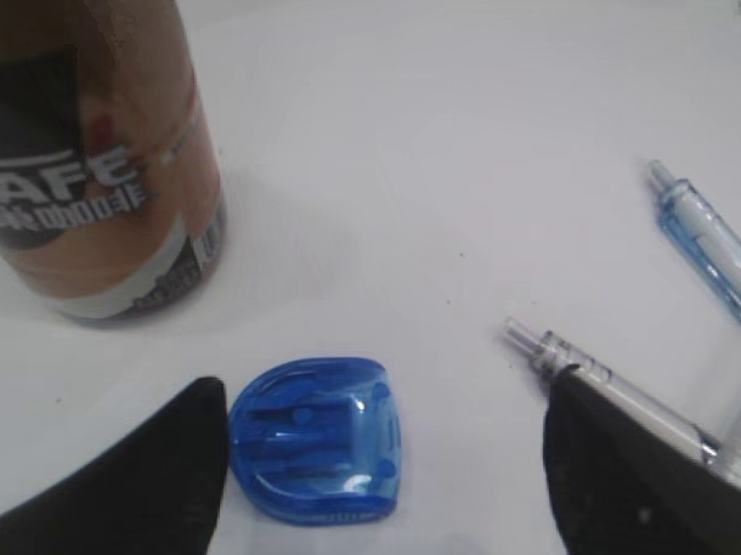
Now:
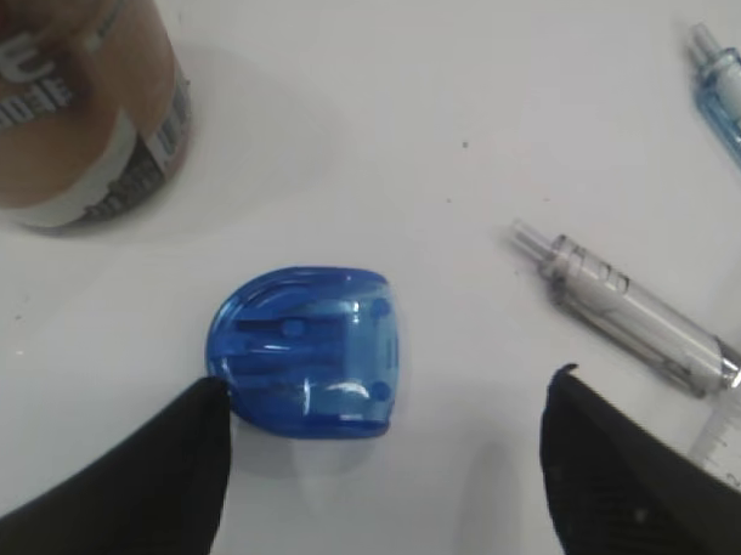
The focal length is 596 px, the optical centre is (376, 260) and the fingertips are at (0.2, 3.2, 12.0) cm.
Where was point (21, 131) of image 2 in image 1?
[99, 226]
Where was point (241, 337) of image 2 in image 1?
[255, 425]
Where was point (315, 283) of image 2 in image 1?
[321, 372]
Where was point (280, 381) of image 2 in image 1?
[292, 465]
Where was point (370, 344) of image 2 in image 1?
[373, 426]
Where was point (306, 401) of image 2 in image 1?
[316, 482]
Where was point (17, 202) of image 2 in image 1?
[76, 292]
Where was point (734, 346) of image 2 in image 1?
[712, 434]
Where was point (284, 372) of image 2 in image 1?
[296, 456]
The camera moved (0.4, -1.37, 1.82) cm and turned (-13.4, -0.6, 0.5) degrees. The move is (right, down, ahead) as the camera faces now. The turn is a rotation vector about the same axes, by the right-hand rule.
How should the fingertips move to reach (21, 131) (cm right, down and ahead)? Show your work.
In image 1: (99, 226)
Lens distortion: small
Corrected for the turn = (99, 226) rotated by (13.4, 0.6, -0.5) degrees = (94, 85)
Shift in x = 94 - 21 = 73 px
Pixels from centre = 94 - 376 = -282 px
Depth = (focal length · move right - pixels from centre · move ahead) / shift = (596 · 0.4 - (-282) · 1.82) / 73 = (238.4 - (-513.24)) / 73 = 751.64 / 73 = 10.3 cm
Right of the camera = (x - centre x) · depth / focal length = (21 - 376) · 10.3 / 596 = -6.1 cm
Down from the camera = (y - centre y) · depth / focal length = (131 - 260) · 10.3 / 596 = -2.2 cm
From the fingertips = (right, down, depth) - fingertips = (-6.1, -2.2, 10.3) - (0.2, 3.2, 12.0) = (-6.3, -5.4, -1.7) cm
Between the fingers? no
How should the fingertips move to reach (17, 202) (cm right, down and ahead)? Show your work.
In image 1: (76, 292)
Lens distortion: small
Corrected for the turn = (76, 292) rotated by (13.4, 0.6, -0.5) degrees = (79, 154)
Shift in x = 79 - 17 = 62 px
Pixels from centre = 79 - 376 = -297 px
Depth = (focal length · move right - pixels from centre · move ahead) / shift = (596 · 0.4 - (-297) · 1.82) / 62 = (238.4 - (-540.54)) / 62 = 778.94 / 62 = 12.6 cm
Right of the camera = (x - centre x) · depth / focal length = (17 - 376) · 12.6 / 596 = -7.6 cm
Down from the camera = (y - centre y) · depth / focal length = (202 - 260) · 12.6 / 596 = -1.2 cm
From the fingertips = (right, down, depth) - fingertips = (-7.6, -1.2, 12.6) - (0.2, 3.2, 12.0) = (-7.8, -4.4, 0.6) cm
Between the fingers? no
